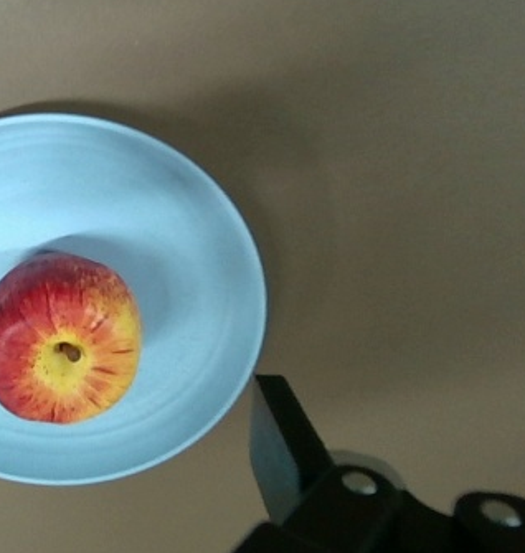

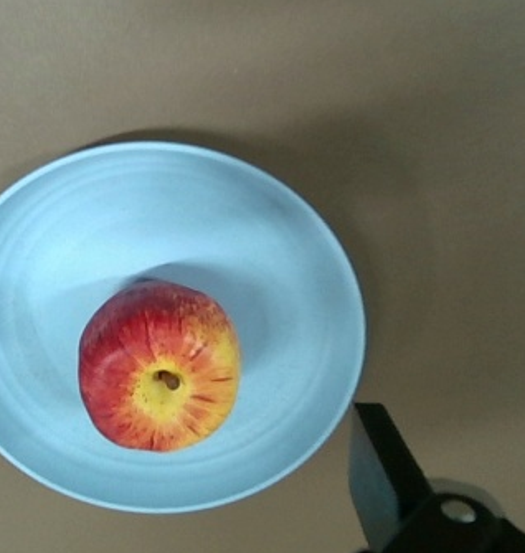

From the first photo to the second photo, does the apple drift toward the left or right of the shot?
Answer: right
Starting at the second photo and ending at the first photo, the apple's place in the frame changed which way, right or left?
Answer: left
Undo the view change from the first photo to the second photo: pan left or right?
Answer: right
